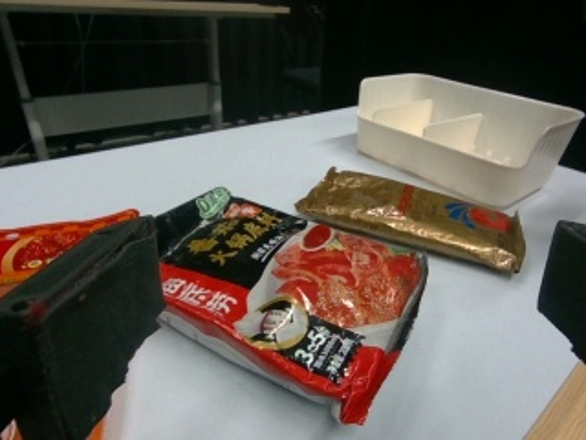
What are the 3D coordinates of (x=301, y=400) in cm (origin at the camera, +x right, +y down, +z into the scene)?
(0.5, 9.5, 20.8)

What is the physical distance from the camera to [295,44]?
2348 millimetres

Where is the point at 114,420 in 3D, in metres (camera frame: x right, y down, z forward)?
(-0.086, 0.097, 0.194)

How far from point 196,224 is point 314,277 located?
12.2 cm

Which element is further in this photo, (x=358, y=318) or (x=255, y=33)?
(x=255, y=33)

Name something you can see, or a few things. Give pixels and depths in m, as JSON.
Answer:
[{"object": "red-and-black noodle packet", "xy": [292, 297], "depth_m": 0.223}]

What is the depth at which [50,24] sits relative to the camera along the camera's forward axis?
166.1 centimetres

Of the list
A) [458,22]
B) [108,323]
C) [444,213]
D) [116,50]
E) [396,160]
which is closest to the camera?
[108,323]

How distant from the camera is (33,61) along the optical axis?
1662 millimetres

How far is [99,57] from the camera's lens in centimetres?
179.0

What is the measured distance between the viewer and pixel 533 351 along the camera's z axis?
243 mm

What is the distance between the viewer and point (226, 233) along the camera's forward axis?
0.30 m

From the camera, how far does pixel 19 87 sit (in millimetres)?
1434

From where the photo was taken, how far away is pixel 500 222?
33.7cm

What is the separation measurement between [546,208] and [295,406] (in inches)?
14.42

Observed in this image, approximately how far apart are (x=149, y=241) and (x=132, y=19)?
204.5 centimetres

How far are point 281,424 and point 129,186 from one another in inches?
12.00

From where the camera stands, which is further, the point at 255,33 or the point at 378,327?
the point at 255,33
